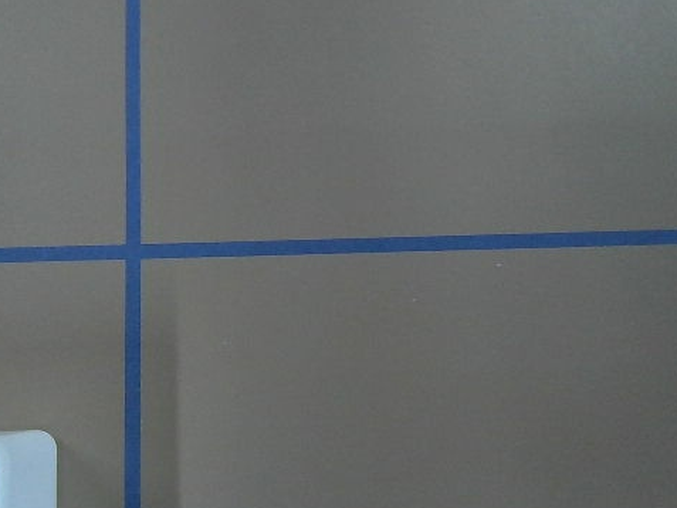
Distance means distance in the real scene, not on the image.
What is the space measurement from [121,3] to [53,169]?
12.5 centimetres

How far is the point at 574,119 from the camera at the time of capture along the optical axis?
45.9cm

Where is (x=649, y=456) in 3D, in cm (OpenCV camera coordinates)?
(19.6, 12.8, 43.0)

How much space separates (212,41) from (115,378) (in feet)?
0.769

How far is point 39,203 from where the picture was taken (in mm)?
426

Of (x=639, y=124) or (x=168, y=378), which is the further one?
(x=639, y=124)

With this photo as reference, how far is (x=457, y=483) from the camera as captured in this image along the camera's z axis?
0.420m

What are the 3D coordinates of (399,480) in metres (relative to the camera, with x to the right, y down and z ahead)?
(0.038, 0.142, 0.417)

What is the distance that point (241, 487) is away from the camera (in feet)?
1.345

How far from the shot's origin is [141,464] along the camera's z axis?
408 mm

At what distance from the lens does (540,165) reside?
45.2 centimetres

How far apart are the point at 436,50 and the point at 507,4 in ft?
0.200

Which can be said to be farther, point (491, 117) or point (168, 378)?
point (491, 117)

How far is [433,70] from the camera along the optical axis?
45.7 centimetres

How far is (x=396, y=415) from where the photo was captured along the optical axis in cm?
42.3

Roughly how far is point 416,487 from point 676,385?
0.180 meters

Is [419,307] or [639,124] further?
[639,124]

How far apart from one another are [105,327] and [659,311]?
0.360 m

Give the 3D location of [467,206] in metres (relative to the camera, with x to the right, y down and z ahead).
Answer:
(0.086, -0.032, 0.445)

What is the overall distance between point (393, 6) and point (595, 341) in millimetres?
263

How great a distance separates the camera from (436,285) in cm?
43.6
